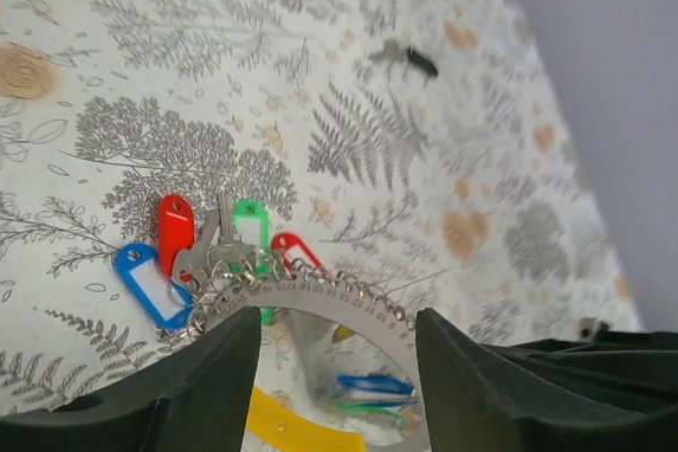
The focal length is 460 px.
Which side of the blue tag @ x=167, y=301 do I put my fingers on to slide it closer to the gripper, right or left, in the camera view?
Left.
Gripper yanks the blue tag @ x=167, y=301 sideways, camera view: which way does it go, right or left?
Right.
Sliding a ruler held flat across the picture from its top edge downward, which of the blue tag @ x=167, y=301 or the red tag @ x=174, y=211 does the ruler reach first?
The red tag.
